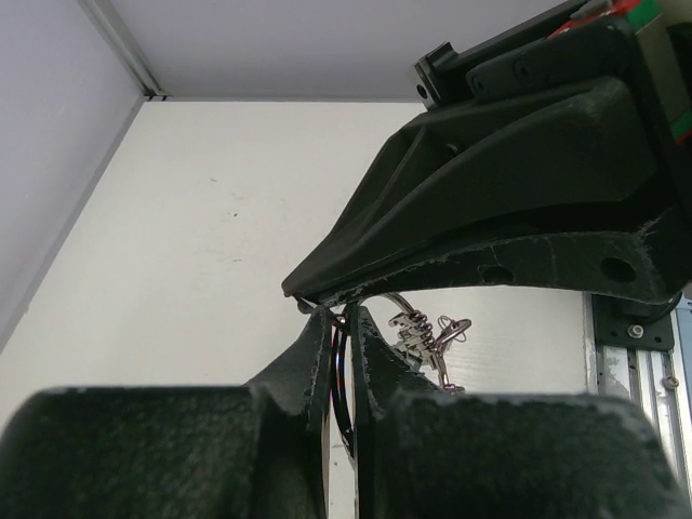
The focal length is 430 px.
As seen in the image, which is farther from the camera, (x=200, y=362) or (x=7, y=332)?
(x=7, y=332)

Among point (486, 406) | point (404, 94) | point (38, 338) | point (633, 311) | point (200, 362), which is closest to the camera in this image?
point (486, 406)

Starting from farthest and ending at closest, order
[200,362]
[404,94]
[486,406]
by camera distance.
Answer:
1. [404,94]
2. [200,362]
3. [486,406]

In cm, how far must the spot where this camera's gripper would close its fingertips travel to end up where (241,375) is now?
36.9

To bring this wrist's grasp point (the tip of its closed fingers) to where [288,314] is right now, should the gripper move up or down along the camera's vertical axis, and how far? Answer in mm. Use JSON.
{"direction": "down", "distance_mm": 42}

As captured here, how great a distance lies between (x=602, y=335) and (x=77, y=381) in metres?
0.603

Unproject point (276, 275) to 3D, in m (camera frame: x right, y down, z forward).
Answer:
(-0.088, 0.014, 0.535)

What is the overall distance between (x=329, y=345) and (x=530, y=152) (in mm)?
64

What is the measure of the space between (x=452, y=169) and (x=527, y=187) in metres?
0.019

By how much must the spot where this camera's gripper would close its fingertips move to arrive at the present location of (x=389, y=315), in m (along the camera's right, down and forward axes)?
(0.049, 0.041, 0.335)

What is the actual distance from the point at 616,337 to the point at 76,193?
76.8 centimetres

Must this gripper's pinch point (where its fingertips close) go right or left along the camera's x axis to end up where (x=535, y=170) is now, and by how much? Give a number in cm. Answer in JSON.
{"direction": "right", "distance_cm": 4.2}

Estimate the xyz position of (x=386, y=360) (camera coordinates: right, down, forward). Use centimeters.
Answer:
(0.9, 2.2, 9.4)

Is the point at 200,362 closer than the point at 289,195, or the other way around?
the point at 200,362

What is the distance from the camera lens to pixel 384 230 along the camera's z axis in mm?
130

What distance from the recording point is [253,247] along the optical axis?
0.562 metres

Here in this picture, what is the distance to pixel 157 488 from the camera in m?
0.030

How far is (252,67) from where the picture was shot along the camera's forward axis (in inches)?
28.30

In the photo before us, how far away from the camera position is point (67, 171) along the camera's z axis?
2.148ft

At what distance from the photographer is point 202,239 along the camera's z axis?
0.582 metres

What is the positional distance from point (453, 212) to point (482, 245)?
0.013 metres

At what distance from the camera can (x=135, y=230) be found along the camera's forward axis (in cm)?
61.1

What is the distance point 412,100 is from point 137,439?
2.312 ft

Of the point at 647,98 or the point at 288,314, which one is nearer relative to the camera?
the point at 647,98

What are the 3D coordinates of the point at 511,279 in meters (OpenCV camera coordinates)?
(0.048, 0.005, 0.124)

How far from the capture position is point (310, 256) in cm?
16.6

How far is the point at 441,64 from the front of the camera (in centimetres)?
14.9
